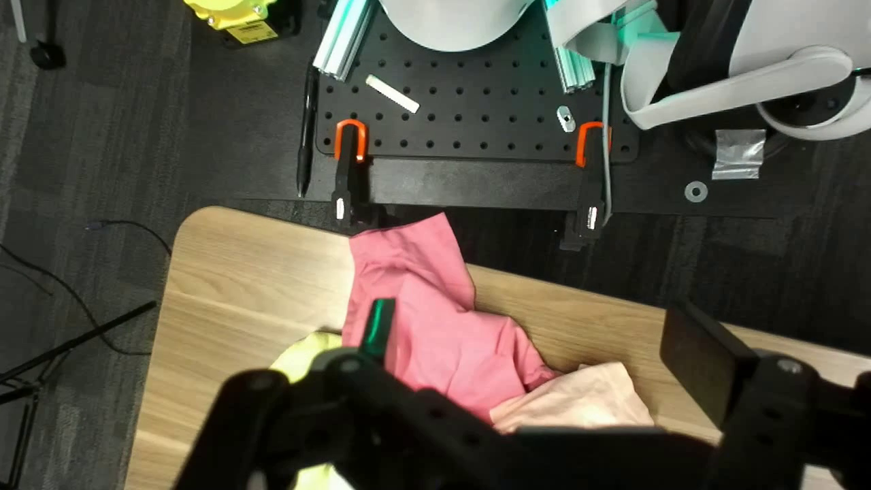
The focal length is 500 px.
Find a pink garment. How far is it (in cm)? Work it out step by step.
Location: (461, 351)
Opposite edges: (361, 234), (489, 416)
Apparent size = √((489 - 361)² + (416 - 234)²) = 223 px
Actual size ≈ 23.1 cm
Distance = focal length · actual size / apparent size = 500 · 23.1 / 223 = 51.8 cm
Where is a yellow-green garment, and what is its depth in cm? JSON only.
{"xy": [301, 352], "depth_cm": 53.7}
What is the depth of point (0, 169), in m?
1.46
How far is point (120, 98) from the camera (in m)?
1.39
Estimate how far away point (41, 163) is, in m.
1.43
